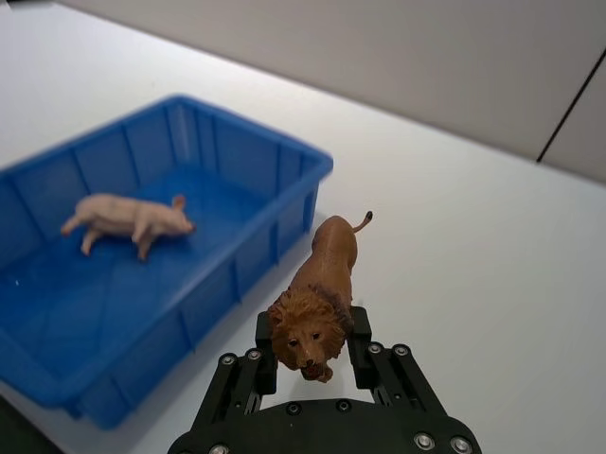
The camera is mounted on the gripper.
**From where this photo was taken, how far away is the brown lion at <317, 285>? In cm, please. Number only.**
15.7

**Compare the depth of the blue box at <255, 128> and the point at <404, 37>. Which is farther?**
point at <404, 37>

**Less than 40 centimeters from the camera: is that where the pale pink pig at <128, 216> is? Answer yes or no.**
yes

**Depth to the point at <354, 113>, please. In cm, please. Number only.**
51.0

**The point at <433, 101> vs the point at <103, 30>: is the first one nearer the camera? Answer yes or no.**
yes

